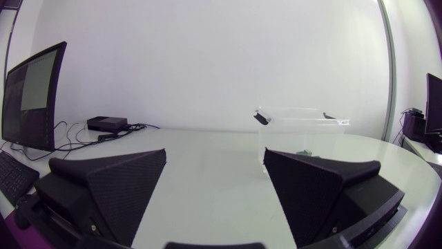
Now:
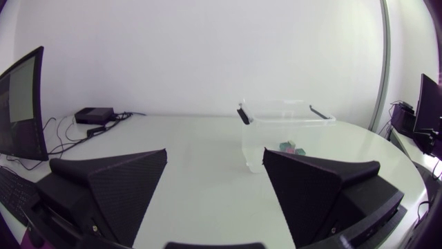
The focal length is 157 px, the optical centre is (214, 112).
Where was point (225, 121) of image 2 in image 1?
[241, 136]
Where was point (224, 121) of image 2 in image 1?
[238, 136]
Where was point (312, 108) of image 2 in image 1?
[326, 115]
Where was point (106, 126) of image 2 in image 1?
[119, 134]
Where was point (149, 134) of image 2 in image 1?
[162, 144]
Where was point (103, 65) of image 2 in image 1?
[120, 76]
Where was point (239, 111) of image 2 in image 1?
[256, 116]
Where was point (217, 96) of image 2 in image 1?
[231, 111]
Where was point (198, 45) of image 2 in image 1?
[214, 61]
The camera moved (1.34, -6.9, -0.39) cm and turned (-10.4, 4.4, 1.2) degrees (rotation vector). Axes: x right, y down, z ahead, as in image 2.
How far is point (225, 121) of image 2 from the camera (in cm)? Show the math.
In image 1: (241, 136)
Lens distortion: small
Without the rotation = (241, 136) rotated by (10.4, -4.4, -1.2) degrees = (229, 107)
Disparity in y = 107 - 121 = -14 px
Pixels from centre = 107 - 112 = -5 px
Depth = (focal length * move down - pixels from centre * move ahead) / disparity = (157 * (-6.9) - (-5) * (-0.39)) / (-14) = (-1083.3 - 1.95) / (-14) = -1085.25 / (-14) = 77.5 cm
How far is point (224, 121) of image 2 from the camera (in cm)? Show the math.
In image 1: (238, 136)
Lens distortion: small
Without the rotation = (238, 136) rotated by (10.4, -4.4, -1.2) degrees = (226, 107)
Disparity in y = 107 - 121 = -14 px
Pixels from centre = 107 - 112 = -5 px
Depth = (focal length * move down - pixels from centre * move ahead) / disparity = (157 * (-6.9) - (-5) * (-0.39)) / (-14) = (-1083.3 - 1.95) / (-14) = -1085.25 / (-14) = 77.5 cm
